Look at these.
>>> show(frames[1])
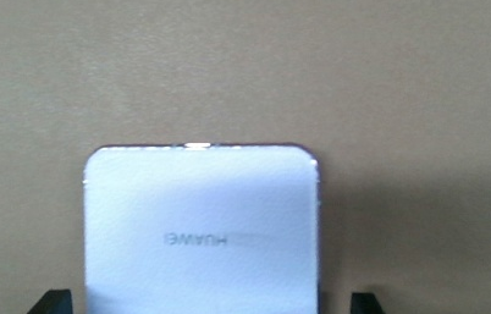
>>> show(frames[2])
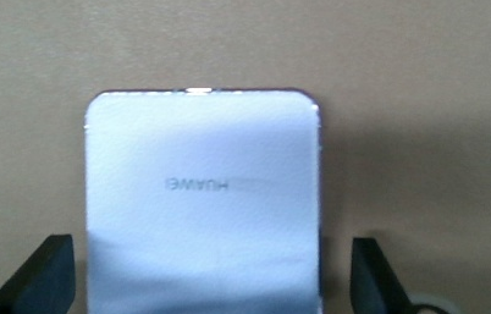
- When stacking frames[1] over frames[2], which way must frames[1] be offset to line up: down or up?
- up
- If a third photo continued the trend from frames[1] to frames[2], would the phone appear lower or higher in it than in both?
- higher
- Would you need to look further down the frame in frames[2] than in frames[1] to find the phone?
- no
